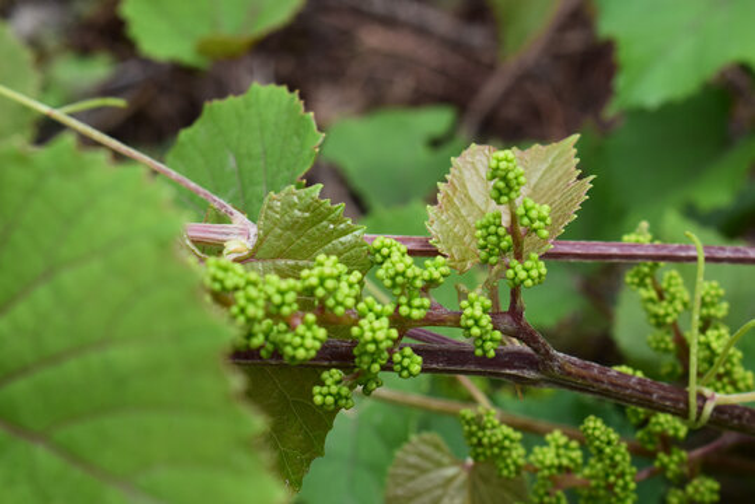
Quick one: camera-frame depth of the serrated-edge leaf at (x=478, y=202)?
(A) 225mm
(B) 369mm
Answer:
A
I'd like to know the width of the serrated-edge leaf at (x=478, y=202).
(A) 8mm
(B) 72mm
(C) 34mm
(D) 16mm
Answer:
C
